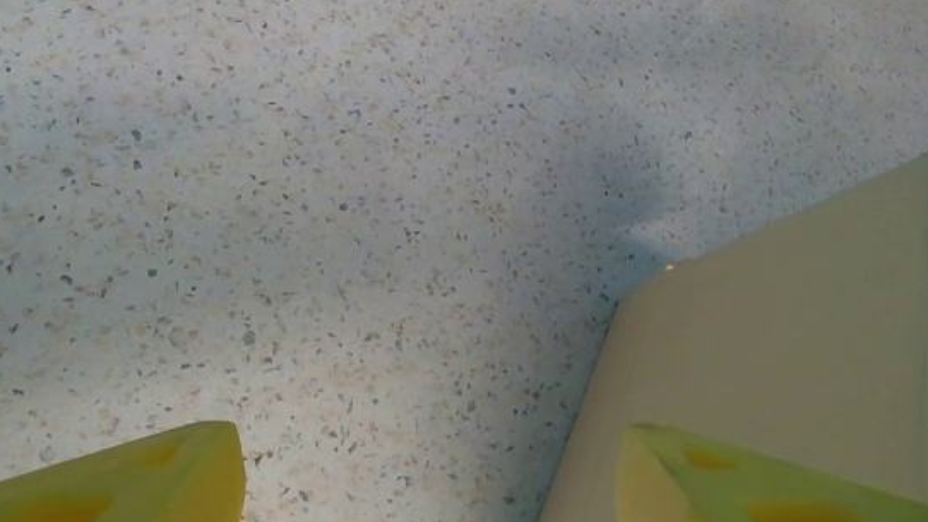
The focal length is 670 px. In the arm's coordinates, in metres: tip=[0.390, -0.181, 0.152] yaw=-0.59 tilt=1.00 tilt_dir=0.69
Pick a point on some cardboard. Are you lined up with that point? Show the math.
Cardboard: pixel (805, 343)
Going straight down, the gripper lands at: (247, 505)
Error right in the image ≈ 0.112 m
Error up in the image ≈ 0.034 m
Image right, in the arm's axes = (cos(yaw), sin(yaw)) = (cos(-0.59), sin(-0.59)) = (0.831, -0.556)
Image up, in the arm's axes = (-sin(yaw), cos(yaw)) = (0.556, 0.831)
Move = error right · image right + error up · image up = 0.112 · (0.831, -0.556) + 0.034 · (0.556, 0.831) = (0.112, -0.034) m
New position = tip + move = (0.390, -0.181) + (0.112, -0.034) = (0.502, -0.215) m
Length of the move = √(0.112² + (-0.034)²) = 0.117 m
Lined up (within 0.02 m)? 0.117 ≥ 0.02, so no
